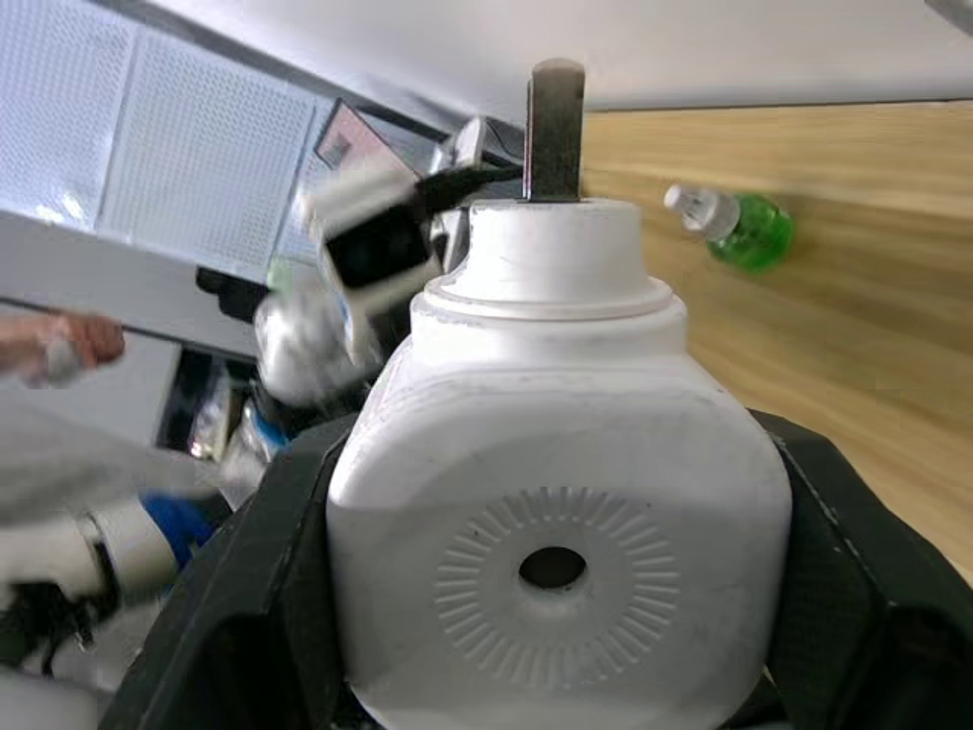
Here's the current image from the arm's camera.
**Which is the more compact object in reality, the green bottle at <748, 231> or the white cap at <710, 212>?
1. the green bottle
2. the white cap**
2

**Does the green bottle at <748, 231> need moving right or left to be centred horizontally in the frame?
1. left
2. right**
1

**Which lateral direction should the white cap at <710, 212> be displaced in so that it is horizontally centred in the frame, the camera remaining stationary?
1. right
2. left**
2

